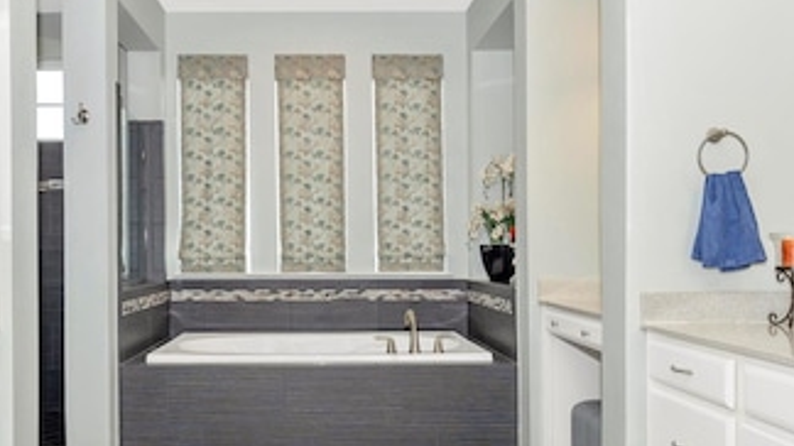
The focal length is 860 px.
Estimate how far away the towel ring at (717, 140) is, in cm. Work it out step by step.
Endpoints: (696, 153), (750, 153)
Real size ≈ 17.6 cm
Size in the image = 750 - 696 = 54 px
Distance = focal length × real size / size in the image = 860 × 17.6 / 54 = 280.3 cm
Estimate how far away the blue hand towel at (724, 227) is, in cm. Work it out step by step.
Endpoints: (729, 170), (729, 272)
Real size ≈ 31.6 cm
Size in the image = 272 - 170 = 102 px
Distance = focal length × real size / size in the image = 860 × 31.6 / 102 = 266.4 cm
